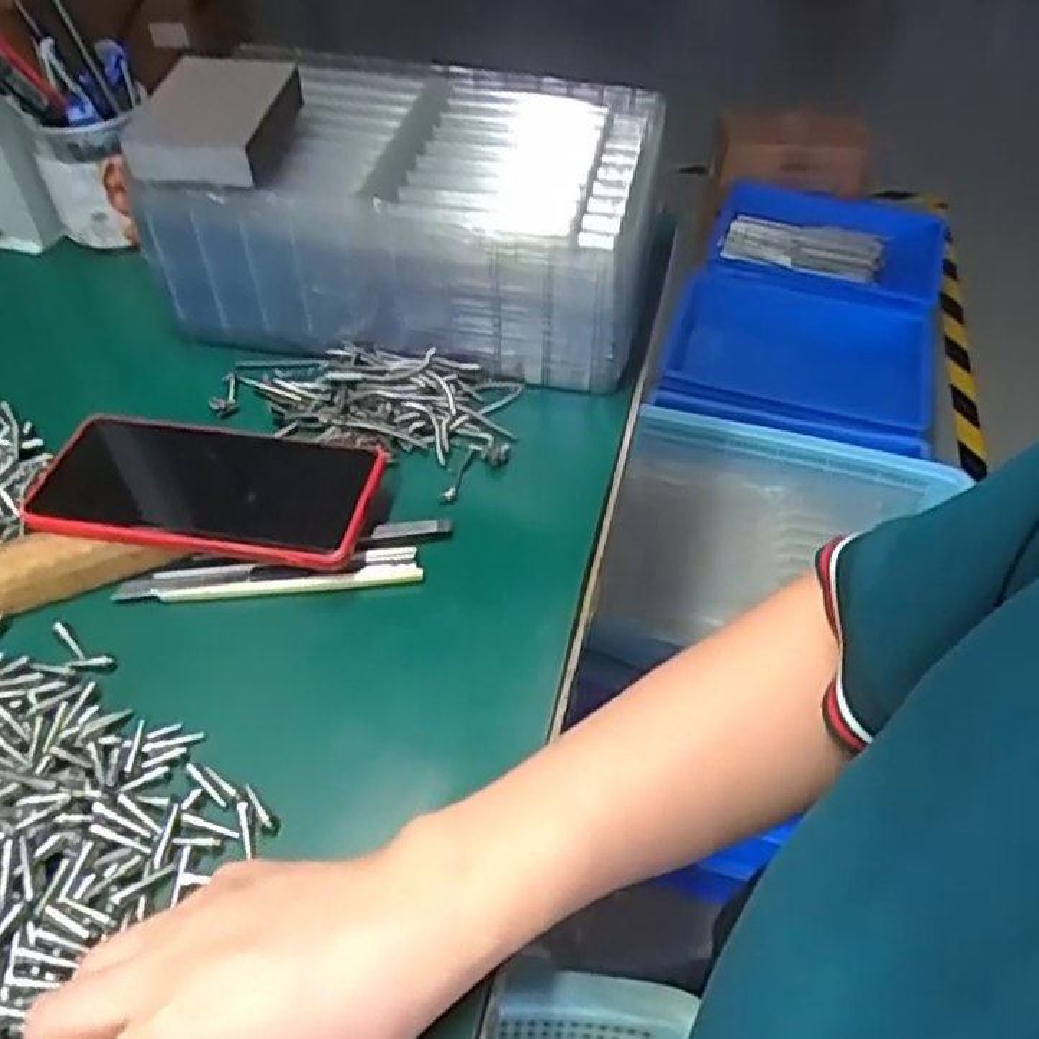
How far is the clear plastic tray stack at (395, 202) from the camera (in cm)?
56.3
